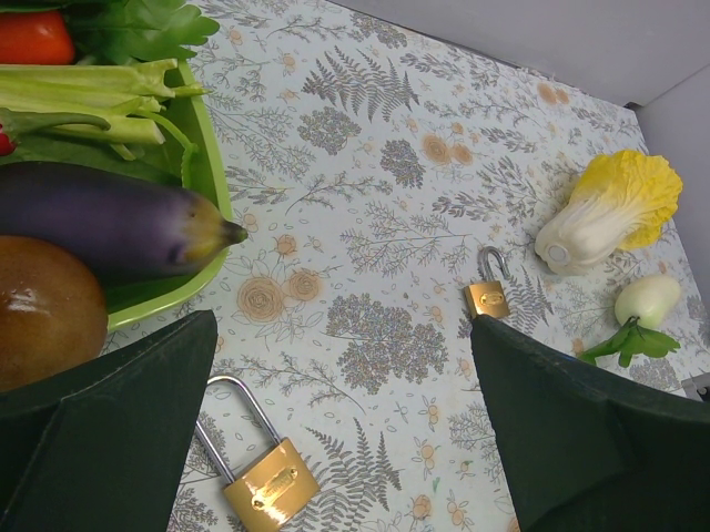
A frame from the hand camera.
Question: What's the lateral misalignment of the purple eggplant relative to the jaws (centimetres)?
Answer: 11.1cm left.

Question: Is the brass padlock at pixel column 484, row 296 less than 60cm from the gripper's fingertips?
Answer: Yes.

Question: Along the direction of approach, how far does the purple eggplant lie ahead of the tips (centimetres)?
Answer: 7.9cm.

